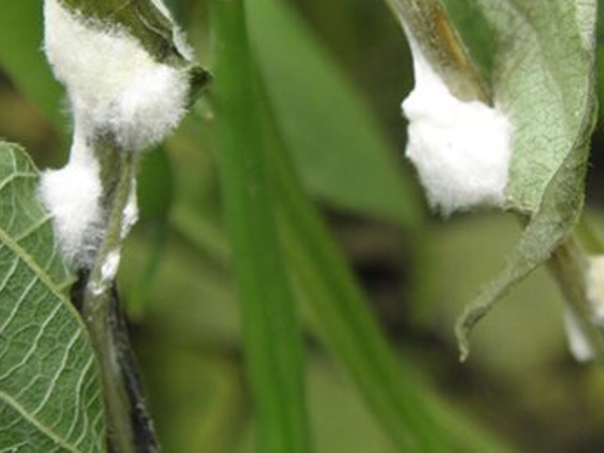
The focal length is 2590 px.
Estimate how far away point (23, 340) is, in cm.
29.0
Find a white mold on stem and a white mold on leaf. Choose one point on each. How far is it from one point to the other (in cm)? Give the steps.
White mold on stem: at (112, 79), depth ≈ 28.3 cm
White mold on leaf: at (455, 143), depth ≈ 29.3 cm
Gap in the image plane ≈ 3.9 cm
Depth gap = 29.3 − 28.3 = 1.0 cm
Total distance = √(gap in the image plane² + depth gap²) = √(3.9² + 1.0²) = 4.0 cm
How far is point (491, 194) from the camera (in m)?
0.297
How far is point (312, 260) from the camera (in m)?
0.348
